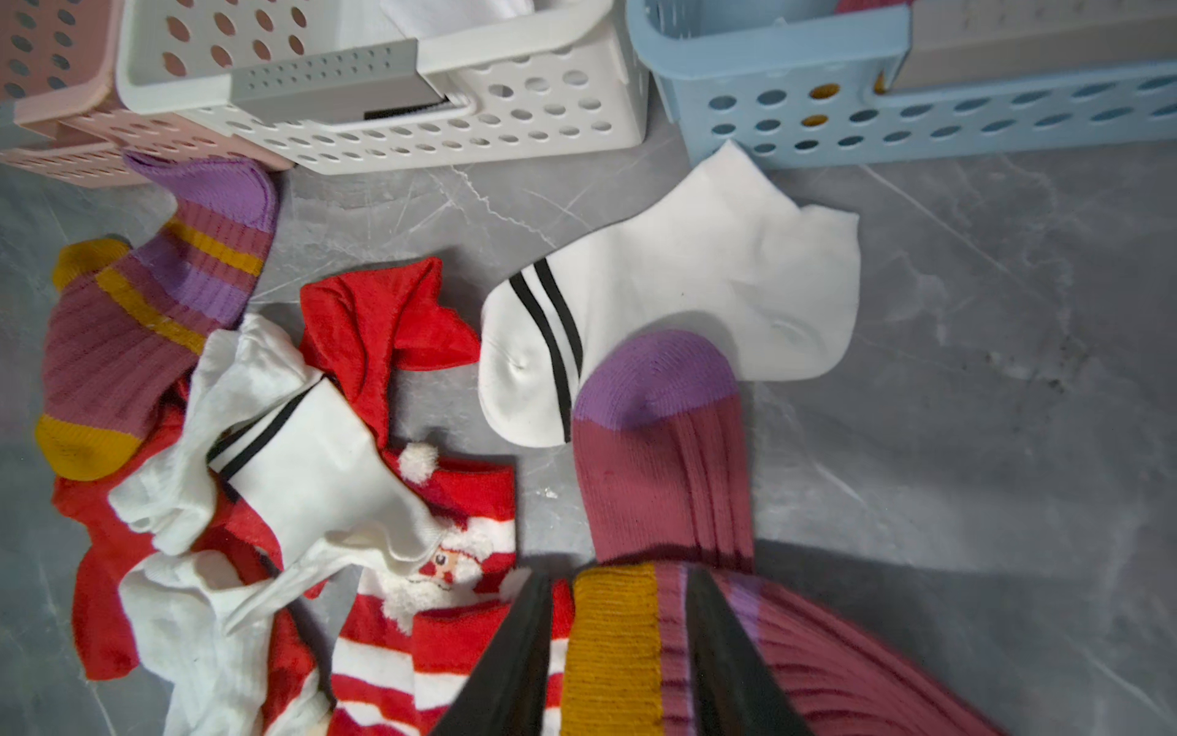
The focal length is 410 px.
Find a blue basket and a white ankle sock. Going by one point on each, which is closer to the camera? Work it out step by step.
Blue basket: at (766, 70), depth ~ 9.9 cm
White ankle sock: at (729, 264), depth ~ 17.5 cm
Comparison: 9.9 < 17.5
Answer: blue basket
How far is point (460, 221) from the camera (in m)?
0.218
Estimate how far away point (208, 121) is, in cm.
18.1
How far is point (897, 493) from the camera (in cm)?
15.9
